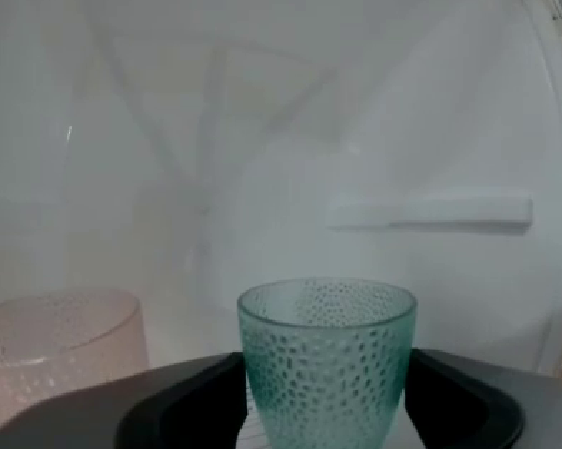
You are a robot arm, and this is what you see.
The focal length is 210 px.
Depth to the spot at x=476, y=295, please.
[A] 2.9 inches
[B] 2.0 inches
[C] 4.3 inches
[A]
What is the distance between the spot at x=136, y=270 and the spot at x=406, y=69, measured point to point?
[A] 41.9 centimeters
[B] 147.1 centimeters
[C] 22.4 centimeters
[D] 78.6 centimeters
[C]
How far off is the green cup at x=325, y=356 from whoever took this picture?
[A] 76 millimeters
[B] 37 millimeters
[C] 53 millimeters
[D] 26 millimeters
[C]
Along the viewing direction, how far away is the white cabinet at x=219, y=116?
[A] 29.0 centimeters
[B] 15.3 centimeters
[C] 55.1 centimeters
[B]
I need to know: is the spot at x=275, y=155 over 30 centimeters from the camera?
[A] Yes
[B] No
[B]
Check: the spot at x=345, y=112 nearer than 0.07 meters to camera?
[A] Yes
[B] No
[B]
